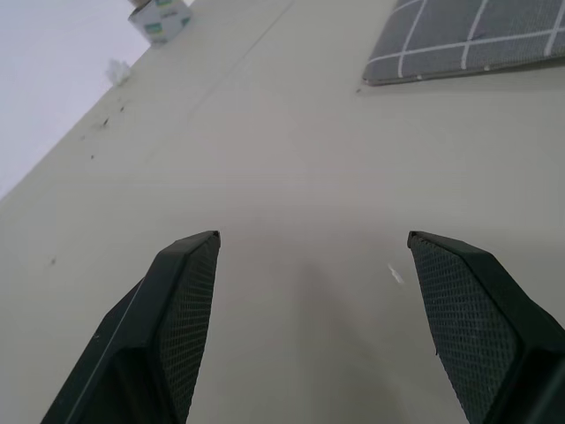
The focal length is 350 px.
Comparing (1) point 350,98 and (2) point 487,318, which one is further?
(1) point 350,98

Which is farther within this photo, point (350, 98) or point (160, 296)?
point (350, 98)

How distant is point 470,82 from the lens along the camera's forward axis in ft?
0.537

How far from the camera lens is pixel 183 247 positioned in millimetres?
82

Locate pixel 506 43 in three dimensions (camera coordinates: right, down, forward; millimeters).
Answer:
(105, -79, 162)

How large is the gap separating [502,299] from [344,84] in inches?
7.21

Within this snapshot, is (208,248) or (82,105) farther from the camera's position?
(82,105)

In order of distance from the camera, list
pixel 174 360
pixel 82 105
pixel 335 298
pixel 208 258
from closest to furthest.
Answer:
pixel 174 360
pixel 208 258
pixel 335 298
pixel 82 105

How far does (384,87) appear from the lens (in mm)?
196

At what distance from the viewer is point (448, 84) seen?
17.1 cm

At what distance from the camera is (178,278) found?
0.070m

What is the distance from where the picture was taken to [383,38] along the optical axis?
0.218 meters

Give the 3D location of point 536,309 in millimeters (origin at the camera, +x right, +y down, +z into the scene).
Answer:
(46, 17, 62)

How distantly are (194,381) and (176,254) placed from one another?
0.091 ft

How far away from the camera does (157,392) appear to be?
6.1 centimetres

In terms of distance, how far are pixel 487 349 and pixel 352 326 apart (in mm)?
42

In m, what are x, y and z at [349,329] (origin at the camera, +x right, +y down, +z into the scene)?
(0.020, 0.035, 0.103)

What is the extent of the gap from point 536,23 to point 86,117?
2.111 feet

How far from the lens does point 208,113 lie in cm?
31.5

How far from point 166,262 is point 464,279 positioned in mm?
63

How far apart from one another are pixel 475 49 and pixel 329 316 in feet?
0.498

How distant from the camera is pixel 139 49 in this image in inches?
24.70

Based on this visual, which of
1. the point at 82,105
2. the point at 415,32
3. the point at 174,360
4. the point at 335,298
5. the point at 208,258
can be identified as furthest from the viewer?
the point at 82,105
